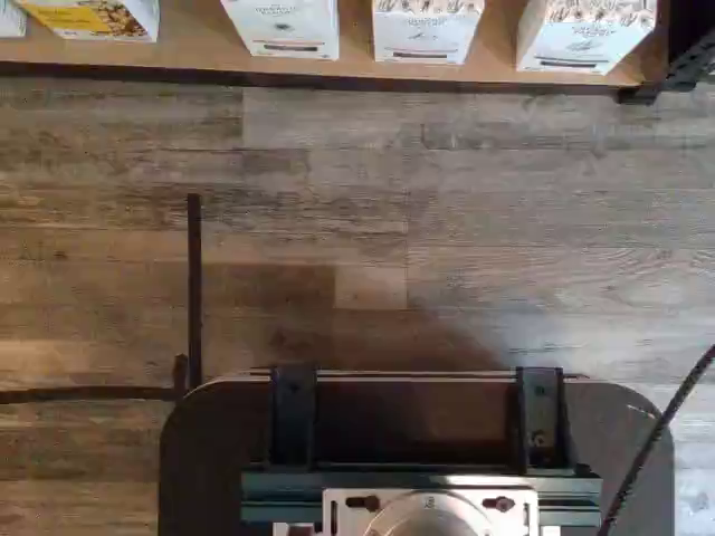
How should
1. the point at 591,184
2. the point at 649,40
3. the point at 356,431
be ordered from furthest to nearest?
the point at 591,184
the point at 649,40
the point at 356,431

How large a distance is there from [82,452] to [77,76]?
1.815 feet

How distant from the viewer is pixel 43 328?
100.5 cm

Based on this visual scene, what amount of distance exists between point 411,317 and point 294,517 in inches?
18.38

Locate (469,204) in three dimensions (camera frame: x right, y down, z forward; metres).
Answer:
(0.151, -0.111, 0.989)

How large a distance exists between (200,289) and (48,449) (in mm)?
326

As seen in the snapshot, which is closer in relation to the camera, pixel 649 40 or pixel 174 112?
pixel 649 40

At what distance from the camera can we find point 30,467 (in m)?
1.006

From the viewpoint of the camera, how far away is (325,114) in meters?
0.995

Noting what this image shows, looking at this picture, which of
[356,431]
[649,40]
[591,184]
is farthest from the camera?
[591,184]

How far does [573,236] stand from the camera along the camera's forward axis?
98.6cm

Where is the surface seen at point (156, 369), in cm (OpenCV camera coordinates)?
(-31.1, 13.1, 100.1)

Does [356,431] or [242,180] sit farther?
[242,180]

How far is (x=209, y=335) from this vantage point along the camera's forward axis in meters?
0.999

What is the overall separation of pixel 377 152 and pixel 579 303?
369mm

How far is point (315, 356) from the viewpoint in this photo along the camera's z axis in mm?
994

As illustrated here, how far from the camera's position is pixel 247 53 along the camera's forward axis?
92.2 centimetres

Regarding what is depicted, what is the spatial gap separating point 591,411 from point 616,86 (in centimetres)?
50.1

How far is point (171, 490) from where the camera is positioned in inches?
25.80

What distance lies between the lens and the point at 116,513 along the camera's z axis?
100.2 cm

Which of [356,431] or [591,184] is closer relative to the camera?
[356,431]

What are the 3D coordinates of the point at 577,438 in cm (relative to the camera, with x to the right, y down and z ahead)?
(19.8, 14.9, 63.9)

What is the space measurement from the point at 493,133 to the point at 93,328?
657 millimetres
